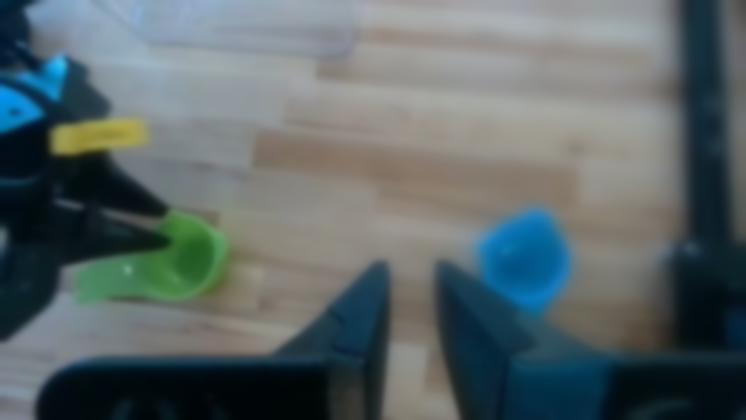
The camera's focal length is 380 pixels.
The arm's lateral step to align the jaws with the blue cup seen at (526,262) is 4.0 in right.
